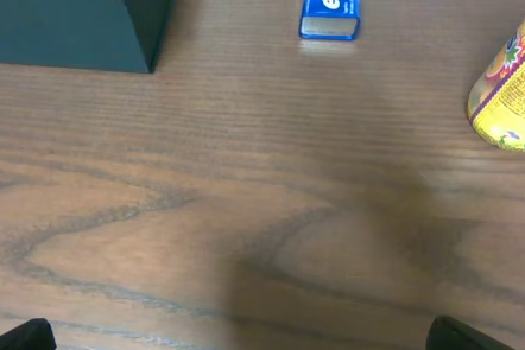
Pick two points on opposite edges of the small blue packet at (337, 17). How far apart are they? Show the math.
True span ≈ 3.7 cm
Edge pixels: (301, 17), (359, 17)
Apparent span = 359 - 301 = 58 px
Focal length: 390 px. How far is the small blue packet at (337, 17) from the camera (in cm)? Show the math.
Depth = focal length × true span / apparent span = 390 × 3.7 / 58 = 24.9 cm
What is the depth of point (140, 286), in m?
0.21
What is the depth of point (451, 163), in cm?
22.6
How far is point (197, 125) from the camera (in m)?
0.24
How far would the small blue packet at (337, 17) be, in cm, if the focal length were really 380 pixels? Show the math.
Depth = focal length × true span / apparent span = 380 × 3.7 / 58 = 24.2 cm
